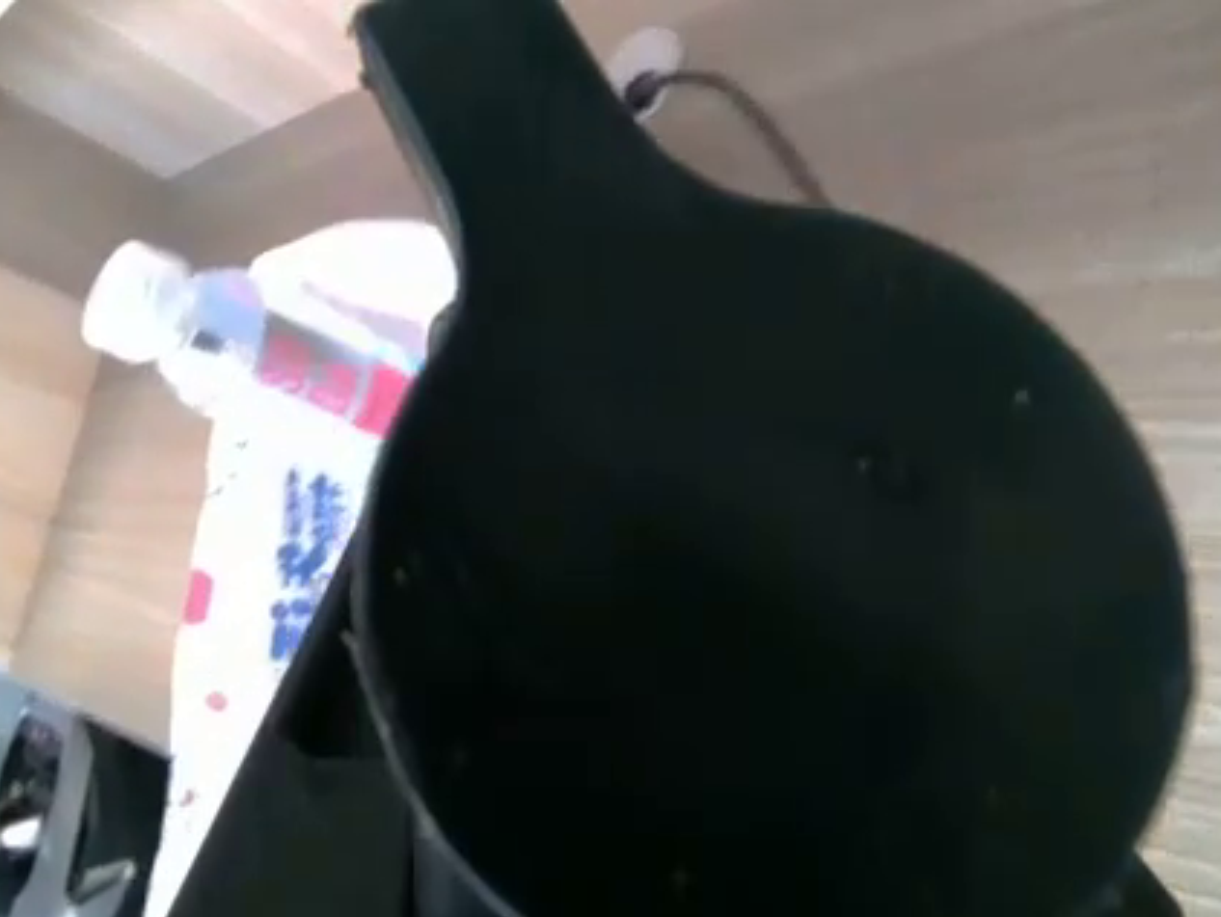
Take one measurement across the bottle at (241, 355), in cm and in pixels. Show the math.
True size ≈ 4.4 cm
Opposite edges: (218, 408), (265, 302)
Size in pixels = √((265 - 218)² + (408 - 302)²) = 116 px
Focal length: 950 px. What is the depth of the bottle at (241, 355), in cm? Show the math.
Distance = focal length · true size / size in pixels = 950 · 4.4 / 116 = 36.0 cm
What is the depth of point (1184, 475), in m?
0.267
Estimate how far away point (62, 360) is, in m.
0.846
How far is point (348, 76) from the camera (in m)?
0.660
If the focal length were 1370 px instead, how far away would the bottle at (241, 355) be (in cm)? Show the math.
Distance = focal length · true size / size in pixels = 1370 · 4.4 / 116 = 52.0 cm
